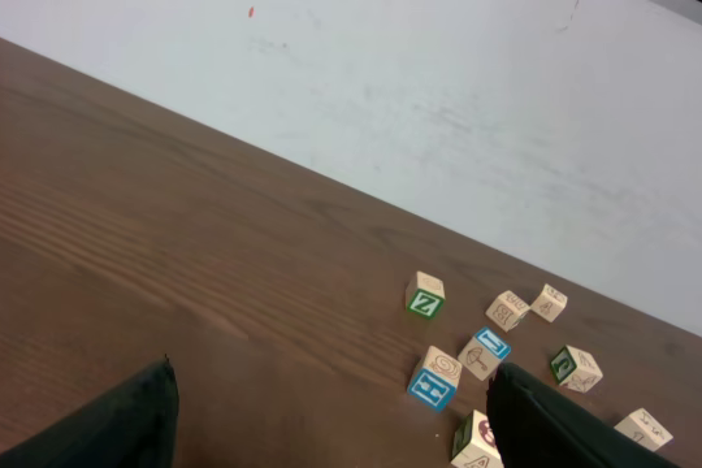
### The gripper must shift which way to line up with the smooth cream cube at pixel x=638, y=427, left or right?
right

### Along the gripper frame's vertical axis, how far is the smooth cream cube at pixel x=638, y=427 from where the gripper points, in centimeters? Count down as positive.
23.8

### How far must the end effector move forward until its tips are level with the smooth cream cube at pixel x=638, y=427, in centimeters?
18.3

